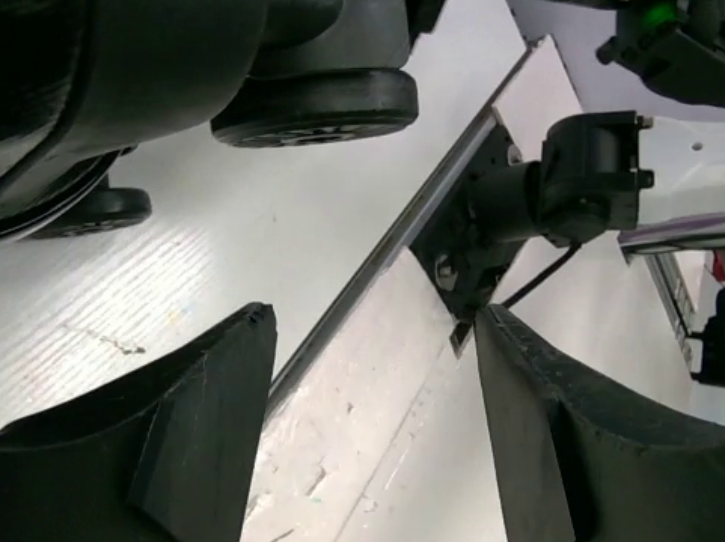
distance from camera to the spot at (282, 425) (centimeters)	34.2
depth at the spot at (199, 98) (centimeters)	9.6
distance camera to the spot at (501, 225) (centimeters)	47.4
foreground pick, the spot at (178, 184) vs the spot at (171, 384)	spot at (171, 384)
camera depth of the spot at (165, 318) (centimeters)	29.8
